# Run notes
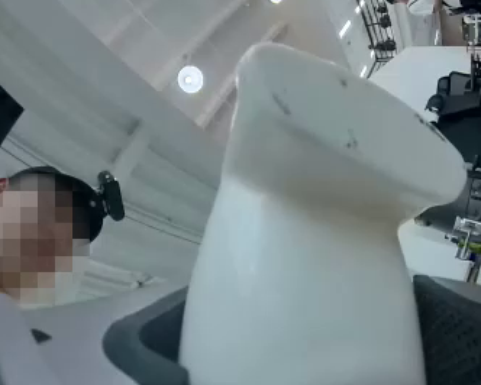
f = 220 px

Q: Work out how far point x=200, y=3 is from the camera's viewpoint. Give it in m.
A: Somewhere near 4.45 meters.
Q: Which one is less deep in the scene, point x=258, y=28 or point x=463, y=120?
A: The closer one is point x=463, y=120.
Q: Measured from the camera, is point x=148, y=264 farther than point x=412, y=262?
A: Yes
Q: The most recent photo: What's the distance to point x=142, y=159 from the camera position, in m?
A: Somewhere near 1.75 meters.
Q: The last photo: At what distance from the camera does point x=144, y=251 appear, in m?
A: 1.99 meters from the camera.
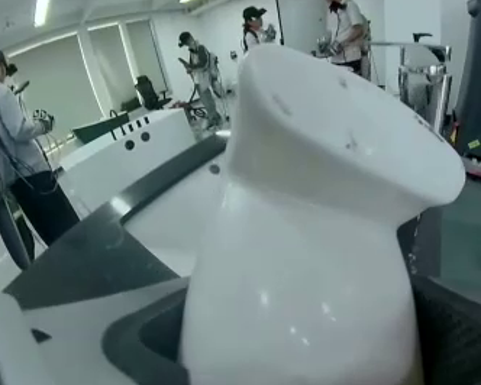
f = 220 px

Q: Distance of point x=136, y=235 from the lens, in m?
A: The depth is 0.36 meters.
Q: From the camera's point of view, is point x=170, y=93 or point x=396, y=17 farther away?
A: I think point x=170, y=93.
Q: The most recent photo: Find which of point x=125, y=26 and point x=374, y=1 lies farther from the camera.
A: Point x=125, y=26 is deeper.
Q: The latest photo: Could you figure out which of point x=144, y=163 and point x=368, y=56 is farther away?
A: Point x=144, y=163 is the farther one.
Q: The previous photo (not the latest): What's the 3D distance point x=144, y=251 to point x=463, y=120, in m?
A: Straight line: 3.14 meters.
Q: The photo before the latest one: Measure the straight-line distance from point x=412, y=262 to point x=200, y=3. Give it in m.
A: It comes to 6.57 meters.
